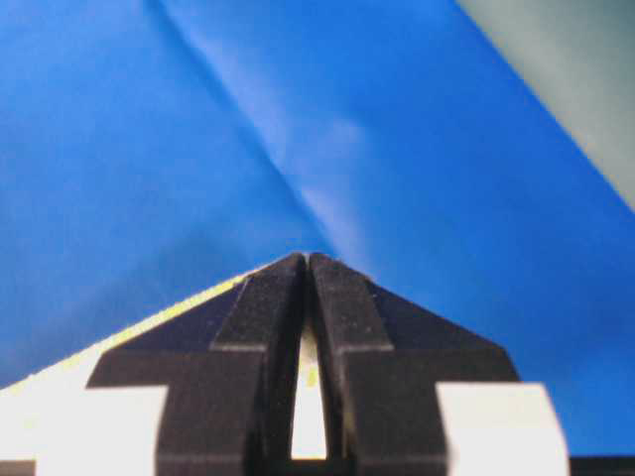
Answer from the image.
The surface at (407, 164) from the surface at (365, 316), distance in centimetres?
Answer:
21.1 centimeters
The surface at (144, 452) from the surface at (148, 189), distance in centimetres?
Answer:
25.7 centimeters
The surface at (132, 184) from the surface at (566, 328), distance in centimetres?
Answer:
20.9 centimeters
